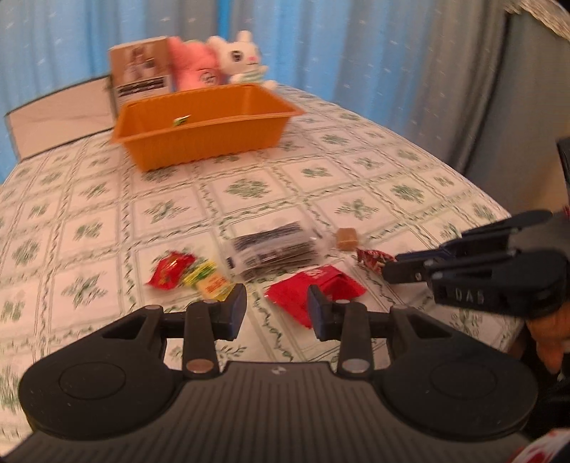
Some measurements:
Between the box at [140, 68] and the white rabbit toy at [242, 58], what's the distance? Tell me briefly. Roughly 0.234 m in a straight line.
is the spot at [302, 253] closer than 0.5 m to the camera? Yes.
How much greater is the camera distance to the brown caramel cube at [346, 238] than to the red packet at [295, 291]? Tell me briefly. Approximately 0.057 m.
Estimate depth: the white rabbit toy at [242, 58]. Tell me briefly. 0.526 m or so.
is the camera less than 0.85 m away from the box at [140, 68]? Yes.
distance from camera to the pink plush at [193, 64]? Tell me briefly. Approximately 0.518 m.
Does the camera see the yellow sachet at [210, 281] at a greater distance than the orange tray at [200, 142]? No.
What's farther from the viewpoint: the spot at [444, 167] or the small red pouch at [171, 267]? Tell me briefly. The spot at [444, 167], by depth.
